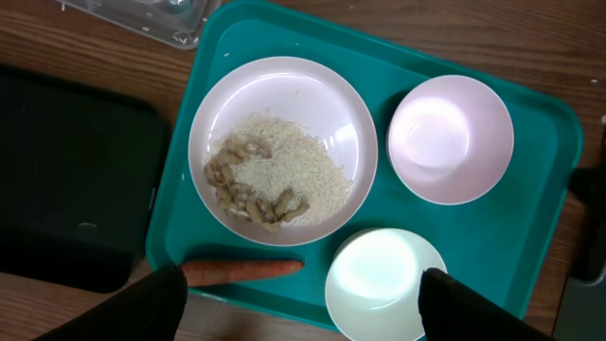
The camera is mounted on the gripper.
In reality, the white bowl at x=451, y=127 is 115 millimeters wide.
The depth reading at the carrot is 300 millimeters.
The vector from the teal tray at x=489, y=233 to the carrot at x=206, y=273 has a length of 305 millimeters.
